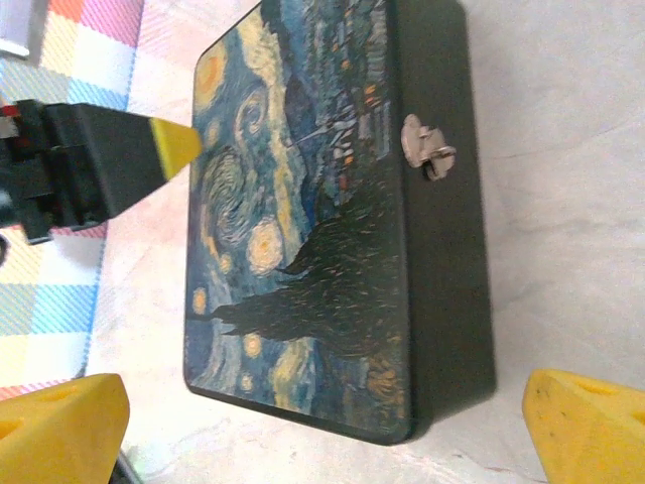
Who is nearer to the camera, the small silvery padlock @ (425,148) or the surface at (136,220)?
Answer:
The small silvery padlock @ (425,148)
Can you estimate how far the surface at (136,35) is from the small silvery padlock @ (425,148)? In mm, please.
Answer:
739 mm
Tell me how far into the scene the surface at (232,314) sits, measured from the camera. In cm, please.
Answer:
23.2 cm
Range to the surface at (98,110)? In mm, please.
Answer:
197 mm
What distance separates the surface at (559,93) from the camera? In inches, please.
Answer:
7.8 in
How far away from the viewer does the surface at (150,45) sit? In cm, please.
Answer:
61.6 cm
